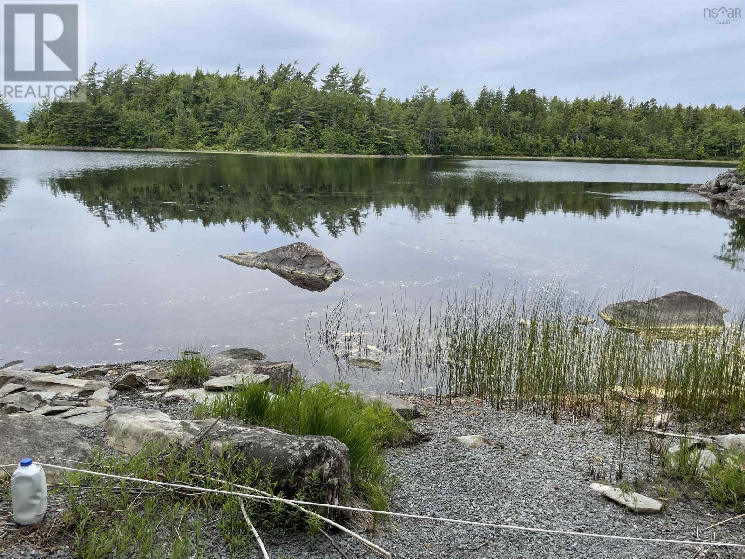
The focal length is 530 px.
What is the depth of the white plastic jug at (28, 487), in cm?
280.1
